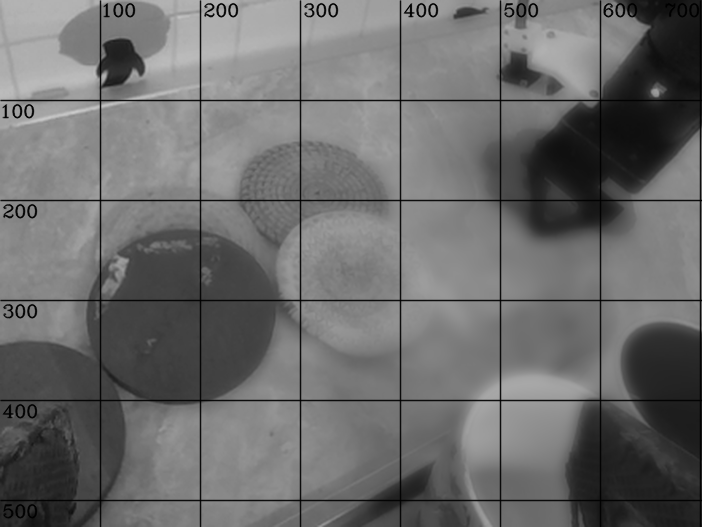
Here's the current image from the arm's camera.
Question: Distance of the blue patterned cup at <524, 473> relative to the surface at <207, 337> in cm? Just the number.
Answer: 18.3

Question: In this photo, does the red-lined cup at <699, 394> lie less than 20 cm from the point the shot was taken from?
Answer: nope

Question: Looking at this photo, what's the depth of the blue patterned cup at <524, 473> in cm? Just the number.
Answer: 32.4

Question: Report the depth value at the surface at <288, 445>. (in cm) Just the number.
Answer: 34.5

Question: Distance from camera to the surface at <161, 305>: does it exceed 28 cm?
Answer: yep

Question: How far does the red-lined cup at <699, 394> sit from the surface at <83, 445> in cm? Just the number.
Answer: 32.6

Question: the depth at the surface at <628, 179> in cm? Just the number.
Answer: 38.3

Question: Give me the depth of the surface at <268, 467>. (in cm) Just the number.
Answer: 33.6

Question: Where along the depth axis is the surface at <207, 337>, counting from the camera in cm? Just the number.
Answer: 35.7

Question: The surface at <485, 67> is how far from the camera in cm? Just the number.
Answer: 60.0

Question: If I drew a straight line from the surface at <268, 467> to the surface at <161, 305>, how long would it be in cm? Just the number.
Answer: 11.0

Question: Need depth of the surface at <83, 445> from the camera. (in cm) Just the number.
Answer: 31.2

